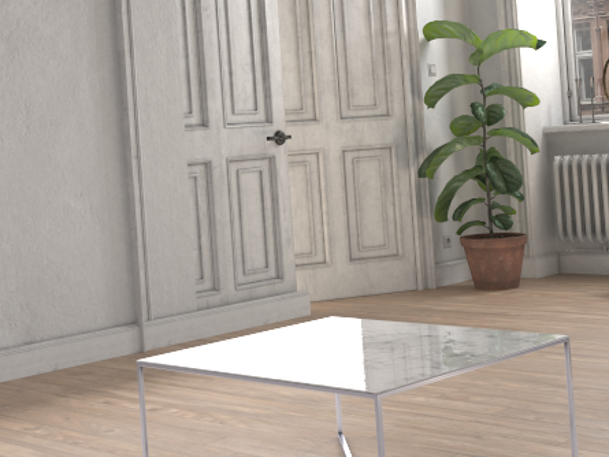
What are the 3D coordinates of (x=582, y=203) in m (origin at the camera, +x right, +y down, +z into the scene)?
(1.70, -0.17, 7.78)

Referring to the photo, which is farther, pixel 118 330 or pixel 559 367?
pixel 118 330

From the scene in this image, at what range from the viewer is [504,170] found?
24.0 ft

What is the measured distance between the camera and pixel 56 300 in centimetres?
553

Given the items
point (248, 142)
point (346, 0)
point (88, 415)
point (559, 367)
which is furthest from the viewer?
point (346, 0)

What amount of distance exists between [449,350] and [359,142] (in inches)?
163

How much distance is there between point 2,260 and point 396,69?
3097 millimetres

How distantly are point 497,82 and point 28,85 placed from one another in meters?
3.55

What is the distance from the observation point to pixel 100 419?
176 inches

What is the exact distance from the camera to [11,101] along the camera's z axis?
210 inches

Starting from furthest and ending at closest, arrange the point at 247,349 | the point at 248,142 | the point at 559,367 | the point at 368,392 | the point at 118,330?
the point at 248,142 > the point at 118,330 > the point at 559,367 > the point at 247,349 > the point at 368,392

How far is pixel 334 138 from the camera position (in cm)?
732

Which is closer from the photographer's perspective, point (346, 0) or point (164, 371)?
point (164, 371)

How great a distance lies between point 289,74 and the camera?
23.6 feet

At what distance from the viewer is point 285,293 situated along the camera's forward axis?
6724 mm

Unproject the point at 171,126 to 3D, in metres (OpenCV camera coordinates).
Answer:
(-0.66, -0.51, 6.06)

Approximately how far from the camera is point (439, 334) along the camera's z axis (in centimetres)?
360

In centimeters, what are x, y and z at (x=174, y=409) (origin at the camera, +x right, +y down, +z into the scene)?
(-49, 68, 458)

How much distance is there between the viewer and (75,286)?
5613 millimetres

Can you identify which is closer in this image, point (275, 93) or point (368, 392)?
point (368, 392)

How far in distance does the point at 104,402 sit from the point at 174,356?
140cm

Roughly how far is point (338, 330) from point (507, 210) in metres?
4.06

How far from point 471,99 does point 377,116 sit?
88 cm
